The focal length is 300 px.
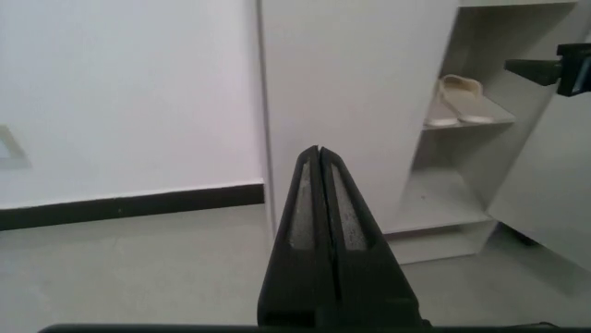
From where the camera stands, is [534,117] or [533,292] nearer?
[534,117]

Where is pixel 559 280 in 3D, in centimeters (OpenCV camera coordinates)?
(53.6, 22.6, 59.4)

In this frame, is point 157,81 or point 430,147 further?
point 430,147

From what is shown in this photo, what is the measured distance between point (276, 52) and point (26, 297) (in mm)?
647

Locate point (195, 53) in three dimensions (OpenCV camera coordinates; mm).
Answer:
(-166, -196, 509)

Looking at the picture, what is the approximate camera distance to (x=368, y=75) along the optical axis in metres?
0.335

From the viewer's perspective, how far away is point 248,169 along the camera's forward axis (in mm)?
656

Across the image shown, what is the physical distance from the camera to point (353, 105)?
14.00 inches

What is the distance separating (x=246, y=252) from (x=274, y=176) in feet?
0.921

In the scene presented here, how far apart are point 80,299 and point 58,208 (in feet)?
0.675

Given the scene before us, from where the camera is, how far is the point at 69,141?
1.844ft

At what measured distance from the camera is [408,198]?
1.915 ft

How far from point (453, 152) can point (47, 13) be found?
768mm

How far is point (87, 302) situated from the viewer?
1.785ft

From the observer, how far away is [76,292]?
21.90 inches

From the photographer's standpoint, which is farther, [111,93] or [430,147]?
[430,147]

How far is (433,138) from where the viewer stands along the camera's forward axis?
0.676m

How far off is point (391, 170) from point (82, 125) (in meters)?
0.548

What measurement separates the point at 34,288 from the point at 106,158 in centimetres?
27.6

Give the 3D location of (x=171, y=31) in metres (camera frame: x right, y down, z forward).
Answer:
(-0.198, -0.222, 0.486)

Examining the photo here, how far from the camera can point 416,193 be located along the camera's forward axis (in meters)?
0.593
